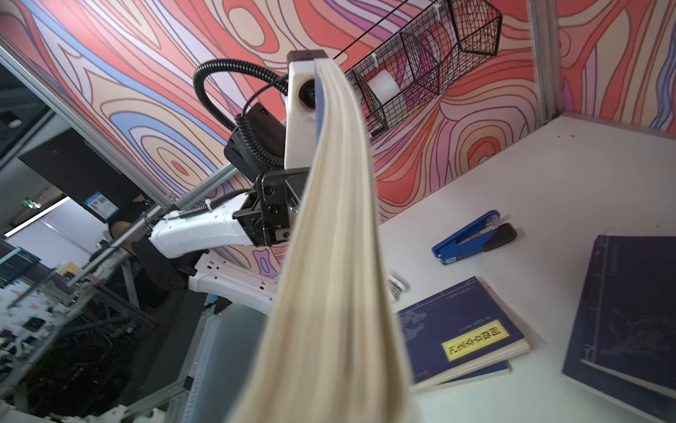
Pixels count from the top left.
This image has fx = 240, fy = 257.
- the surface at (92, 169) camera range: 62.9 cm.
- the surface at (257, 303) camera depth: 45.1 cm.
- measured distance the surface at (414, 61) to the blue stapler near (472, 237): 40.7 cm.
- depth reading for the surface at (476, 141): 73.8 cm.
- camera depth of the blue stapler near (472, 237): 53.3 cm.
